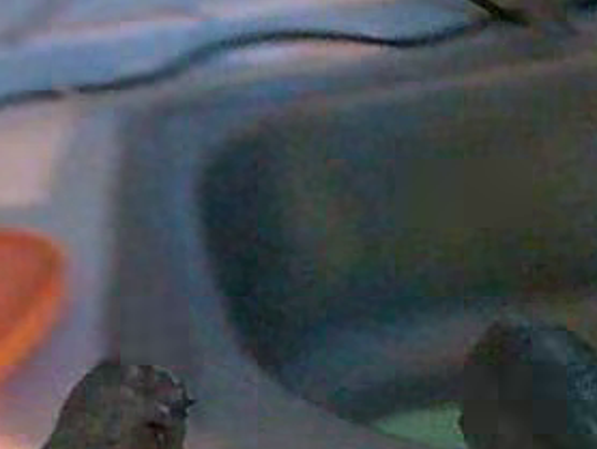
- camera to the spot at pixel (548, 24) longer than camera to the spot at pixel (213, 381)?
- Yes.
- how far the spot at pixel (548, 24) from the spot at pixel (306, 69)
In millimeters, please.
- The Euclidean distance from the spot at pixel (548, 24) to the spot at pixel (306, 69) measures 145 millimetres.
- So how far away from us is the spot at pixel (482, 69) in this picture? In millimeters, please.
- The distance between the lens and the spot at pixel (482, 69) is 505 millimetres.
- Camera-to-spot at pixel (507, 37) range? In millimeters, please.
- The range from the camera to the spot at pixel (507, 37) is 545 millimetres.
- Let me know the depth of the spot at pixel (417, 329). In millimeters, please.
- The distance from the camera to the spot at pixel (417, 329) comes out to 521 millimetres.
